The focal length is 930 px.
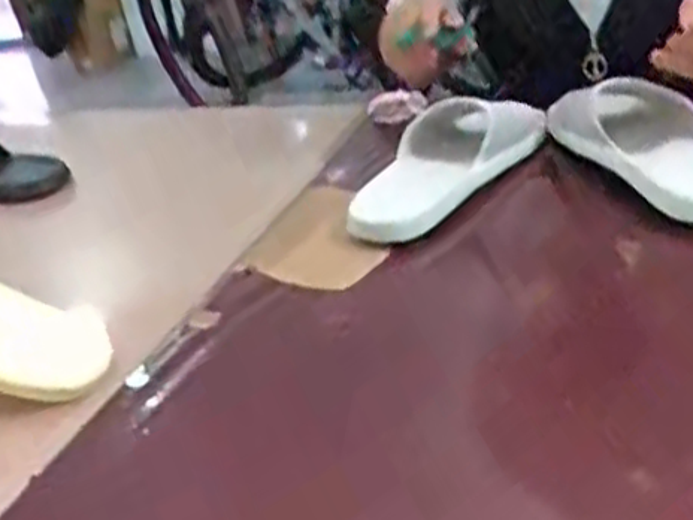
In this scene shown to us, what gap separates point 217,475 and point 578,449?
0.326 meters

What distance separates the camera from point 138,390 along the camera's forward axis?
2.478 feet

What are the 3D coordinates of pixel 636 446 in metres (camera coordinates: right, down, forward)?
(0.259, 0.166, 0.835)

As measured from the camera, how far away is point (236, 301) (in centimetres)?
83.0

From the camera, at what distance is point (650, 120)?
2.914ft

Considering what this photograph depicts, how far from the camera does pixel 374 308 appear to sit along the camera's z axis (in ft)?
2.635

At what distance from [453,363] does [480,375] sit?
0.086 feet

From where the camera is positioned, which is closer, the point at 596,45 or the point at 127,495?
the point at 127,495

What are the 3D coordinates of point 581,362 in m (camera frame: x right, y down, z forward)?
(0.205, 0.089, 0.817)

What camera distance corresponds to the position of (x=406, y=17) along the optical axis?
1.016 metres

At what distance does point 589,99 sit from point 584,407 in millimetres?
296

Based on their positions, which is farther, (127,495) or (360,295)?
(360,295)

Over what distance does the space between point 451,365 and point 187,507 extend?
0.256 m

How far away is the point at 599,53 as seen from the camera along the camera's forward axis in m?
1.038

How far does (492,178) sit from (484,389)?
0.217m

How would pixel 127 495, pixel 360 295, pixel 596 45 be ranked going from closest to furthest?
pixel 127 495 < pixel 360 295 < pixel 596 45

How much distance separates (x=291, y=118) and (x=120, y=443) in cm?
99.9

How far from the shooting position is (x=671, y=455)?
0.832 meters

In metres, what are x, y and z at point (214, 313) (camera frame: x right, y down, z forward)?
(-0.117, 0.047, 0.823)

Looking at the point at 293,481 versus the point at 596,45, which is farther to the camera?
the point at 596,45

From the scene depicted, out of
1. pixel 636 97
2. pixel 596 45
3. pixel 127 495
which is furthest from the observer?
pixel 596 45

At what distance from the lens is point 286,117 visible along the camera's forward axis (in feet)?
5.321

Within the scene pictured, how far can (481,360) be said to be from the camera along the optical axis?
82.4 centimetres
